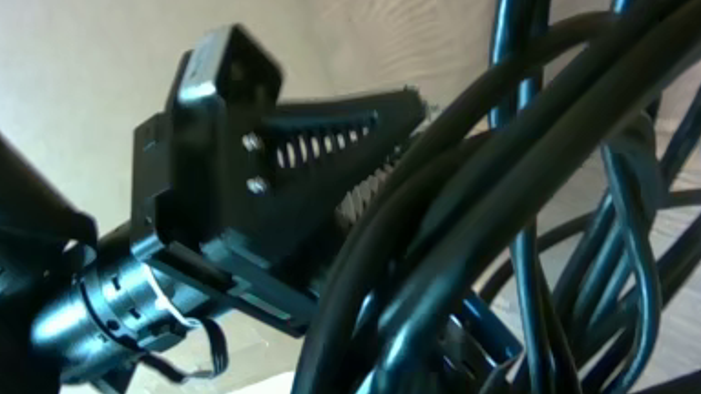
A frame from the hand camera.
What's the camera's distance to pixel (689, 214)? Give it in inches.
10.4
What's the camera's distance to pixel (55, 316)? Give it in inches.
9.6
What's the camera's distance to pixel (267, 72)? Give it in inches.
11.2
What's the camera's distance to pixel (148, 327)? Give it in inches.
9.5
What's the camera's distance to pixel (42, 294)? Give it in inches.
9.7
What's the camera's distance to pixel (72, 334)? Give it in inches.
9.6
